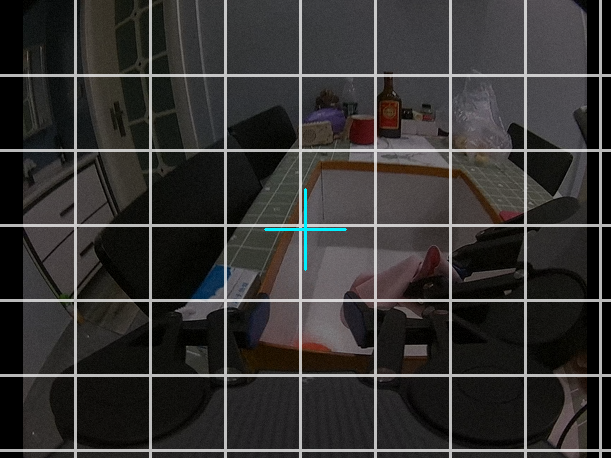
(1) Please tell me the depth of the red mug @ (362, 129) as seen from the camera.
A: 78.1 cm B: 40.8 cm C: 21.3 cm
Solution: A
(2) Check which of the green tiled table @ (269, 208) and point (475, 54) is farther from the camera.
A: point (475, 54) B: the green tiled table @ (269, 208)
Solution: A
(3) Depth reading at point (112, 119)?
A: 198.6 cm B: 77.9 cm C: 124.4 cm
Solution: C
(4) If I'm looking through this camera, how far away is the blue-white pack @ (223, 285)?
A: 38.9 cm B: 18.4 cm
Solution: B
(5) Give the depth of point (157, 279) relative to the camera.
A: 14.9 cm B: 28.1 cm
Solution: B
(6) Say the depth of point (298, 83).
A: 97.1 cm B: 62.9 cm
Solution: A
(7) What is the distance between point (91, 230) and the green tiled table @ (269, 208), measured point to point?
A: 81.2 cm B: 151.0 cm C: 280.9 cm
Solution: B
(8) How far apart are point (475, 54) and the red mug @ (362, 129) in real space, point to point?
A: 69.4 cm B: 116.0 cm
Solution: A
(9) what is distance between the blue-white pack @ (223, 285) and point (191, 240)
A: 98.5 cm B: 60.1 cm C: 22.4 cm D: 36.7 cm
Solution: C
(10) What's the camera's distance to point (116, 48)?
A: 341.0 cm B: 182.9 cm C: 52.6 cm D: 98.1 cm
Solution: D
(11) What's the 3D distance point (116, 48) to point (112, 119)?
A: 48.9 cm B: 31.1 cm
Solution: A
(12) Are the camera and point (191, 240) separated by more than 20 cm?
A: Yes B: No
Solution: A
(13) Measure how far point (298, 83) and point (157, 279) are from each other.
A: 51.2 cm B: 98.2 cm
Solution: B
